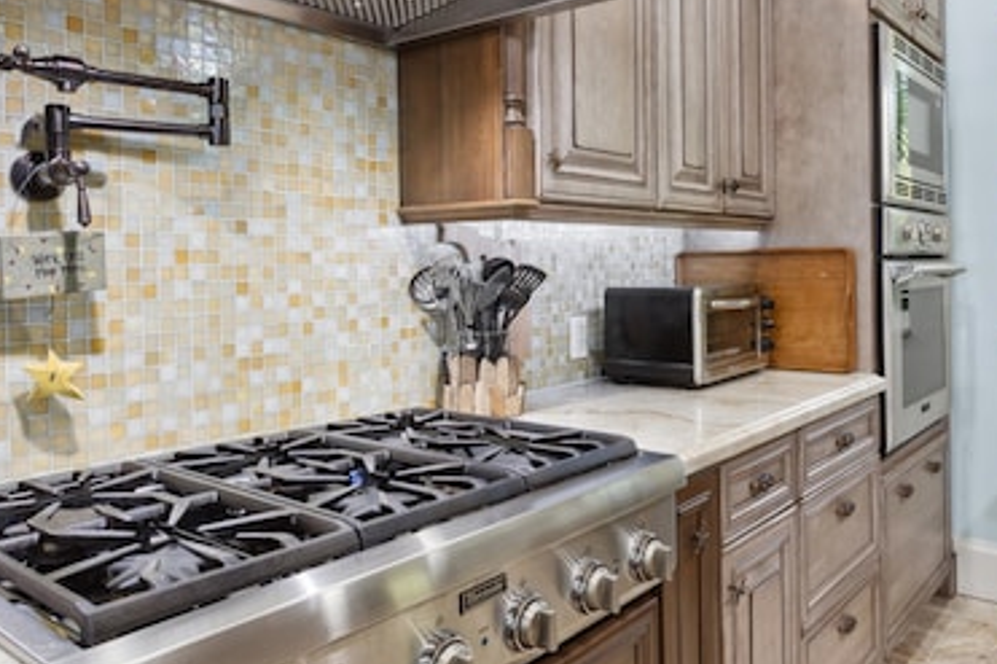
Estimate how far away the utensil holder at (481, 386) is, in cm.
190.1
